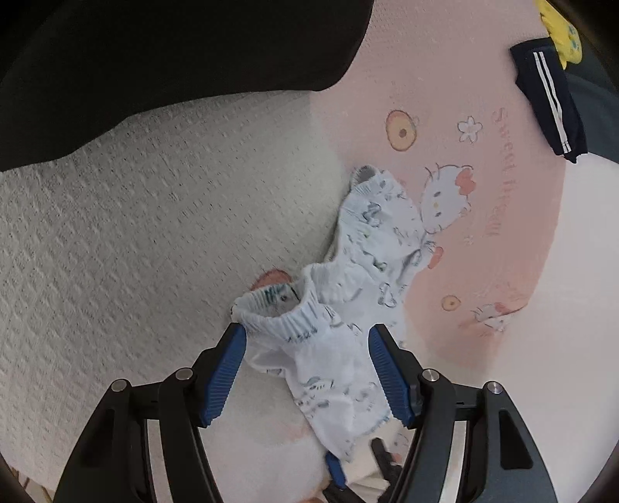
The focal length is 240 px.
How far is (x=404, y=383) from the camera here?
7.3cm

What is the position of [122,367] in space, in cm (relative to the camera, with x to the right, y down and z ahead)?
(-9.8, 5.7, 8.6)

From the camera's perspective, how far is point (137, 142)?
0.088 m

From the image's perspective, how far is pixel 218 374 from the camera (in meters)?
0.078

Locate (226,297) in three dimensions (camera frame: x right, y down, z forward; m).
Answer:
(-0.050, 0.024, 0.139)

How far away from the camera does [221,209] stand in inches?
5.25

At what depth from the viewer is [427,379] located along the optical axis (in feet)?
0.231

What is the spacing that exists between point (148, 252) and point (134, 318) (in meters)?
0.035

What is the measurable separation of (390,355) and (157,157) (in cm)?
14.7

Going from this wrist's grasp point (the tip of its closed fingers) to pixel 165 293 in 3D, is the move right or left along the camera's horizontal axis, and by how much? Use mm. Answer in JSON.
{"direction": "left", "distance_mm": 76}

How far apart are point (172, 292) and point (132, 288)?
0.023 metres

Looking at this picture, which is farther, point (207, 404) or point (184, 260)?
point (184, 260)

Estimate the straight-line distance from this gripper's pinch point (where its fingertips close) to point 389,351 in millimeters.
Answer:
52

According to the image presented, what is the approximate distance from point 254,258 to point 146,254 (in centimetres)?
7.2

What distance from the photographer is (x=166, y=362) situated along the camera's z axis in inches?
4.20

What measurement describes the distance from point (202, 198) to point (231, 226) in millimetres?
26

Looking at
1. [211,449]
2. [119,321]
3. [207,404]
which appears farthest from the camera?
[211,449]

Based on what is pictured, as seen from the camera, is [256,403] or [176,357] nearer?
[176,357]

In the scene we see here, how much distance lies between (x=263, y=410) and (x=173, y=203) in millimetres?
169

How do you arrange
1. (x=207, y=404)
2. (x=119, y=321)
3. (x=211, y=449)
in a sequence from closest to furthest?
(x=207, y=404), (x=119, y=321), (x=211, y=449)

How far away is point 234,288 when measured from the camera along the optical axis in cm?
14.3

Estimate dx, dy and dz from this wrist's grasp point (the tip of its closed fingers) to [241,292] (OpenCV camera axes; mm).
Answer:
(-42, -13, 17)

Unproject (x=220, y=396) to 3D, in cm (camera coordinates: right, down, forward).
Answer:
(-3.3, 5.2, 7.5)

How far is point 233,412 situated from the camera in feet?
0.471

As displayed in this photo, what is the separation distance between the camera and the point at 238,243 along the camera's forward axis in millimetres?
144

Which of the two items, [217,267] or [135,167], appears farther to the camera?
[217,267]

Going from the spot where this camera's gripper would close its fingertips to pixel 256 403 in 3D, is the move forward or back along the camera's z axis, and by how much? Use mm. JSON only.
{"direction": "forward", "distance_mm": 30}
